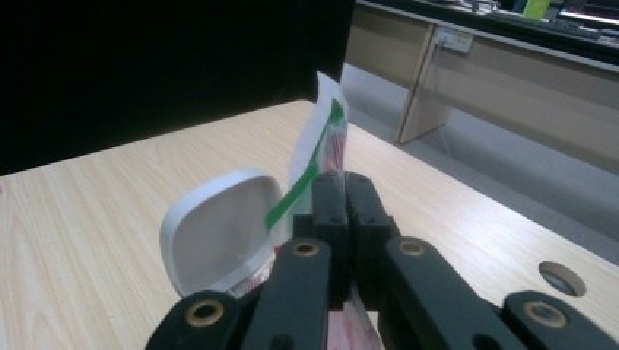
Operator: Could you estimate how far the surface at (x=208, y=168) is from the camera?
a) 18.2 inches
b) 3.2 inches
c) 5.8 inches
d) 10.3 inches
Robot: a) 18.2 inches
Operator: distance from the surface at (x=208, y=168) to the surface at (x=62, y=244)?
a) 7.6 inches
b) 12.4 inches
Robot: a) 7.6 inches
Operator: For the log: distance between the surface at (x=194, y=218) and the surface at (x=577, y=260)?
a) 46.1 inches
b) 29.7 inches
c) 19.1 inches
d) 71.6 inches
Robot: c) 19.1 inches
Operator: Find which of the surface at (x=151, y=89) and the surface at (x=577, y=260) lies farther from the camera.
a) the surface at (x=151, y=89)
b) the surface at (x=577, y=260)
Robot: a) the surface at (x=151, y=89)
